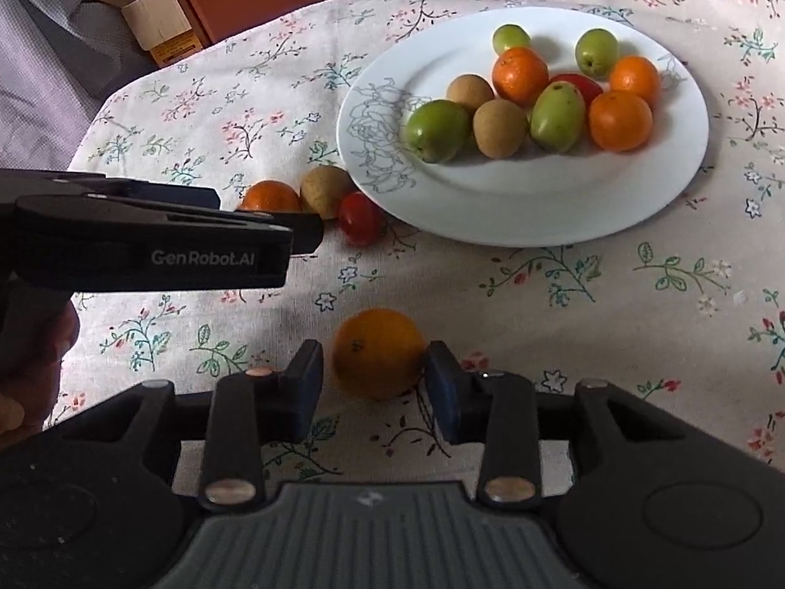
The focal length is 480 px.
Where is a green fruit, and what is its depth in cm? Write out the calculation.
Position in the image: (437, 129)
Opposite edges: (416, 109), (460, 149)
Size in the image = sqrt((460 - 416)^2 + (149 - 109)^2) = 59 px
Physical size ≈ 2.9 cm
Distance = focal length * physical size / size in the image = 480 * 2.9 / 59 = 23.6 cm
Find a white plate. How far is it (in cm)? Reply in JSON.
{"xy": [536, 198], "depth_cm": 20.6}
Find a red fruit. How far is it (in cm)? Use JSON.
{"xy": [579, 80], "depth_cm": 22.2}
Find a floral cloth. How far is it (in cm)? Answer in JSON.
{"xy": [738, 307], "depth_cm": 14.8}
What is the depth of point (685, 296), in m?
0.160
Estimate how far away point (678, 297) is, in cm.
16.1
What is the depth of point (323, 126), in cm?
29.3
